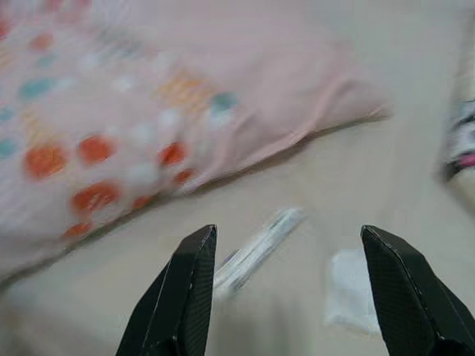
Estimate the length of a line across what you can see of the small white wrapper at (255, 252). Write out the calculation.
Actual size: about 3.0 cm
Opposite edges: (246, 244), (264, 261)
Size in pixels = sqrt((264 - 246)^2 + (261 - 244)^2) = 25 px
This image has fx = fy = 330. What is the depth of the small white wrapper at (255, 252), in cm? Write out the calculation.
Distance = focal length * actual size / size in pixels = 330 * 3.0 / 25 = 39.6 cm
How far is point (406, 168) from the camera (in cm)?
48.2
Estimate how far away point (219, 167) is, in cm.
37.9
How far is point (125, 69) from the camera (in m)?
0.359
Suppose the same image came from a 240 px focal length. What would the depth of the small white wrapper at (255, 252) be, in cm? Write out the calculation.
Distance = focal length * actual size / size in pixels = 240 * 3.0 / 25 = 28.8 cm
